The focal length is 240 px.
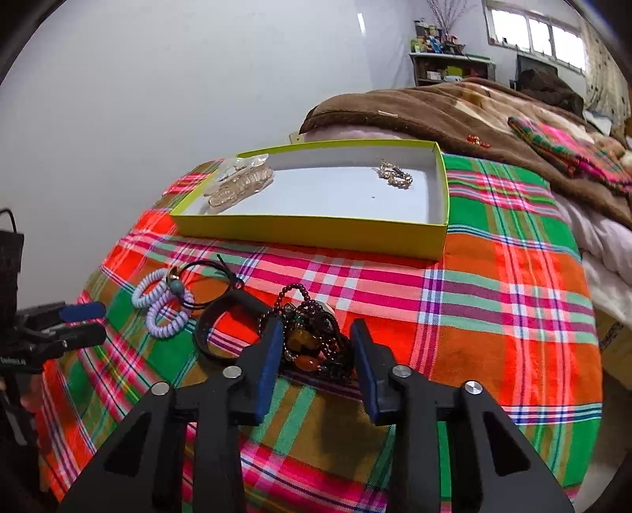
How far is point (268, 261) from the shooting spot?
7.63 inches

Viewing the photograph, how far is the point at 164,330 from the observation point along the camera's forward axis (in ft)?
0.519

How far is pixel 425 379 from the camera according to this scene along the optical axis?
2.76 inches

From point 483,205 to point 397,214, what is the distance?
90mm

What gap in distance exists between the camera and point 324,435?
10.1cm

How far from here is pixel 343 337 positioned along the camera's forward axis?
0.114 metres

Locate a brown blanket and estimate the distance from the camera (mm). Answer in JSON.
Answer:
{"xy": [454, 106], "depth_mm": 427}

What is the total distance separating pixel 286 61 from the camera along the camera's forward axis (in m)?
0.874

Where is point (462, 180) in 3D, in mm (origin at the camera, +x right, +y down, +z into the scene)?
(159, -91, 215)

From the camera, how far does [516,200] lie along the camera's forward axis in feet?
0.586

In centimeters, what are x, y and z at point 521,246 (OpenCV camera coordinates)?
(16.8, -1.5, 14.4)

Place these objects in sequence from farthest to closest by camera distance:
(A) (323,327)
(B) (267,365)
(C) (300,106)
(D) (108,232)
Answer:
(C) (300,106), (D) (108,232), (A) (323,327), (B) (267,365)

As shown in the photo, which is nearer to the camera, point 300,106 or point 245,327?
point 245,327

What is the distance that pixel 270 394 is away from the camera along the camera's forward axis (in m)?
0.079

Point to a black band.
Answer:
[203,335]

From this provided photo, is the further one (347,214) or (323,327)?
(347,214)

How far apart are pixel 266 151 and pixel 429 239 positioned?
0.257m

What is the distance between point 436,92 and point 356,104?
0.991 ft

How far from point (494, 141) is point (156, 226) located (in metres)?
0.634
